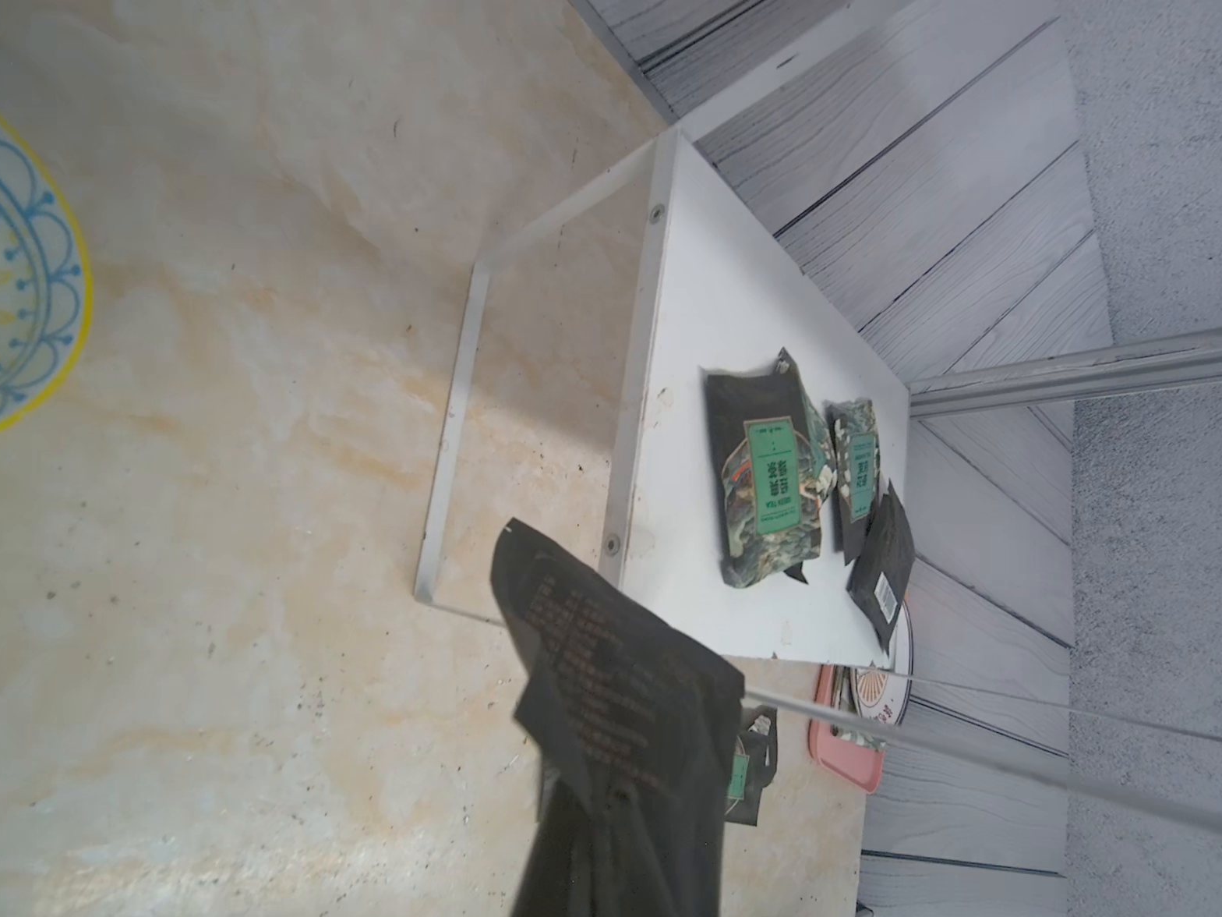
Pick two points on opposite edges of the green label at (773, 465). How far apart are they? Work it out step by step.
Physical span ~ 4.8 cm
Edge pixels: (769, 420), (781, 530)
Span in the image = sqrt((781 - 769)**2 + (530 - 420)**2) = 111 px
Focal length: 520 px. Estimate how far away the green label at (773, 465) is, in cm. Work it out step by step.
Depth = focal length * physical span / span in the image = 520 * 4.8 / 111 = 22.5 cm
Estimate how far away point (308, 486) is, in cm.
26.9
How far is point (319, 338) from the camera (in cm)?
27.4
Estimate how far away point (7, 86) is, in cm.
20.1
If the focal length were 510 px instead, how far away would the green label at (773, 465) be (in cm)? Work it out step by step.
Depth = focal length * physical span / span in the image = 510 * 4.8 / 111 = 22.1 cm
